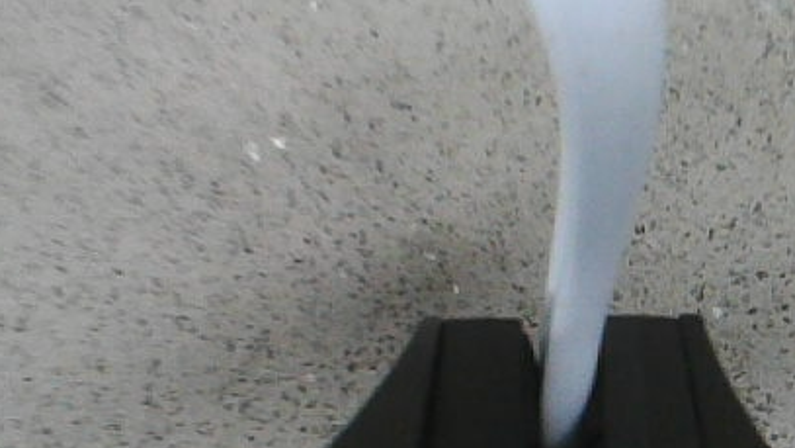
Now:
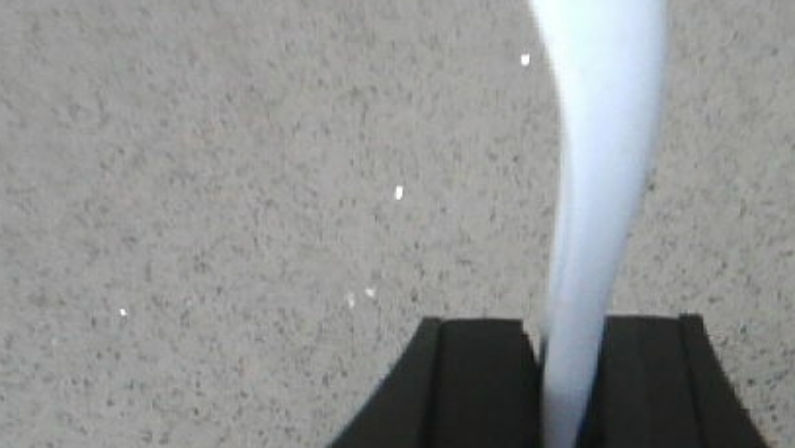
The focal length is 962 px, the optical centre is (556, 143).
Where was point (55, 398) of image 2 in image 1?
out of view
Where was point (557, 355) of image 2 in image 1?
moved
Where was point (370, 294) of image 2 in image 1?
[281, 141]
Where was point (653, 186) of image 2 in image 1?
hidden
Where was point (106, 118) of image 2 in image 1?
out of view
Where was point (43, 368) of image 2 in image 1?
out of view
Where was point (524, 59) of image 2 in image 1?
out of view
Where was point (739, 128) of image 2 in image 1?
out of view
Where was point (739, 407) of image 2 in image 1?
on the gripper
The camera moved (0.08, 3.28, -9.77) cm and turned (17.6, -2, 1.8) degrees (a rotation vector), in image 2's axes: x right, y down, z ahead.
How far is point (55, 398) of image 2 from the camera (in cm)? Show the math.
Match in image 1: out of view, so can't triangulate
Depth ≈ 36.8 cm
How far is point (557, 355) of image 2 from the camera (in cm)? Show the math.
Match in image 1: it moved, so can't triangulate
Depth ≈ 9.8 cm
